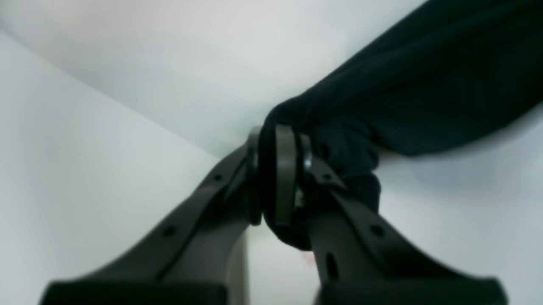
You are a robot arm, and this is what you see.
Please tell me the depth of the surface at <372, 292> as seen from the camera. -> 40 mm
